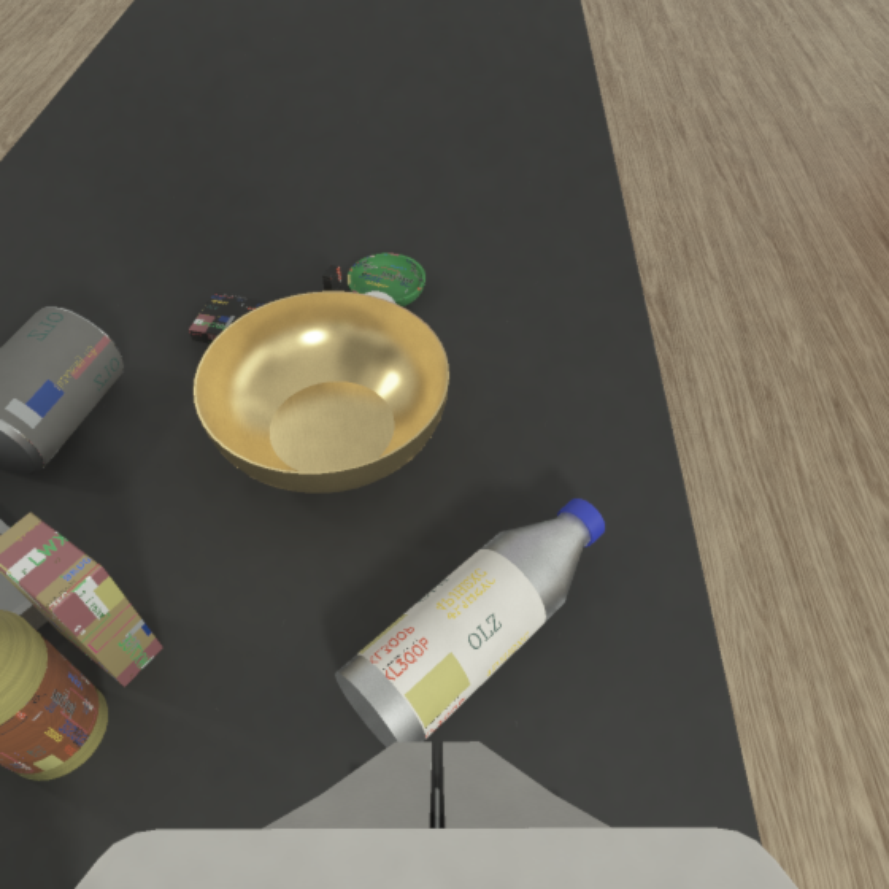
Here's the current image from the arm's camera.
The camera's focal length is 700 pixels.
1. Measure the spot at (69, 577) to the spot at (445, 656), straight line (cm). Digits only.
19.7
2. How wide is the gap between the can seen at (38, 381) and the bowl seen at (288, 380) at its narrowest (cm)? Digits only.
8.5
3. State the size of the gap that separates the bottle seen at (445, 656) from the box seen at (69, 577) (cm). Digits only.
11.7
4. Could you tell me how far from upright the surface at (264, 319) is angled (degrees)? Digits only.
7
